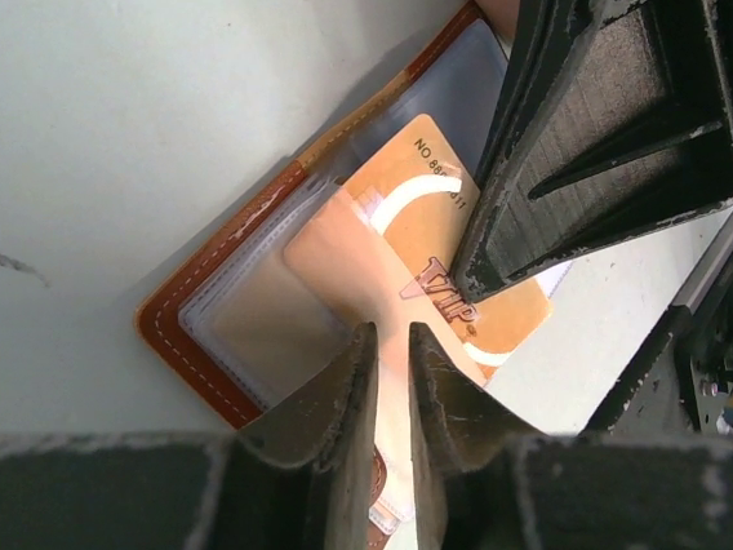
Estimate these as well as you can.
Operator: Which of these two is further from the camera: the spot at pixel (x=392, y=50), the spot at pixel (x=208, y=168)?
a: the spot at pixel (x=208, y=168)
b: the spot at pixel (x=392, y=50)
Robot: b
Operator: Which of these two is further from the camera: the spot at pixel (x=469, y=155), the yellow-orange card at (x=416, y=233)?
a: the yellow-orange card at (x=416, y=233)
b: the spot at pixel (x=469, y=155)
Robot: b
Operator: Which of these two is further from the camera: the spot at pixel (x=329, y=75), the spot at pixel (x=727, y=311)?
a: the spot at pixel (x=727, y=311)
b: the spot at pixel (x=329, y=75)
Robot: a
Operator: How far is the spot at pixel (x=251, y=329) from where the picture was taken?
a: 0.135 metres
b: 0.096 metres
Robot: a
Operator: how far the spot at pixel (x=469, y=155) from the yellow-orange card at (x=416, y=233)
a: 0.021 metres
b: 0.214 metres
c: 0.099 metres
d: 0.046 metres
Robot: d
